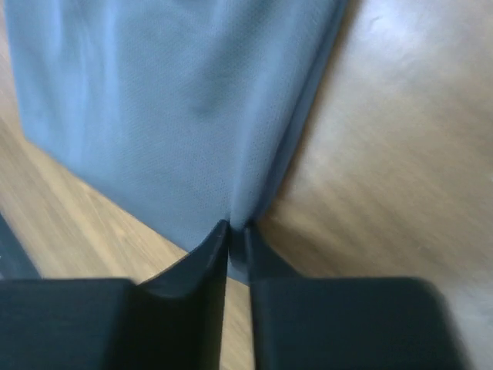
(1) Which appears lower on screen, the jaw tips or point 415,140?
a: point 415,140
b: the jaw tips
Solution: b
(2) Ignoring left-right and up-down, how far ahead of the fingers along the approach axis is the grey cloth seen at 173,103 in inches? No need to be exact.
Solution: 2 inches.
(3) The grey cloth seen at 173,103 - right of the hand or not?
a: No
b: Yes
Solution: a
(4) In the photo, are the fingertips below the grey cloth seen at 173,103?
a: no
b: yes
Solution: b
